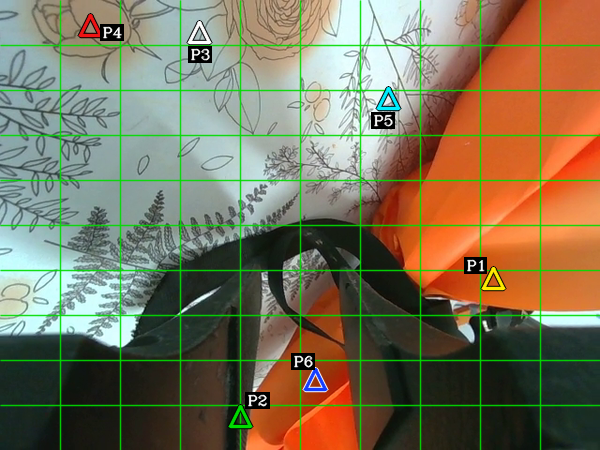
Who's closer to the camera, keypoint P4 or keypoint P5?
keypoint P4

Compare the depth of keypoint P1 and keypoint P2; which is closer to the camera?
I'd say keypoint P2.

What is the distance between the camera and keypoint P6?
Close to 192 millimetres.

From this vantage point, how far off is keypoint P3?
Looks like 99 millimetres.

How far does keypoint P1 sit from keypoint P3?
Approximately 159 millimetres.

